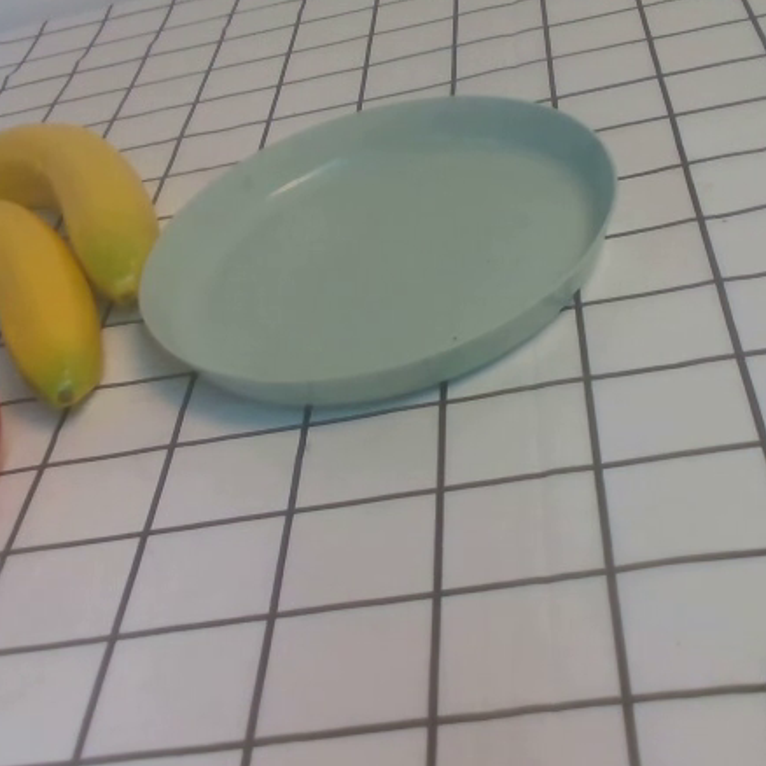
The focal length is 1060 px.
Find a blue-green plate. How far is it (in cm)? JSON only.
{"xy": [383, 250], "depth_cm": 43.8}
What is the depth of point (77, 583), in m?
0.340
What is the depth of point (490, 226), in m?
0.434
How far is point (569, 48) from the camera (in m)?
0.566
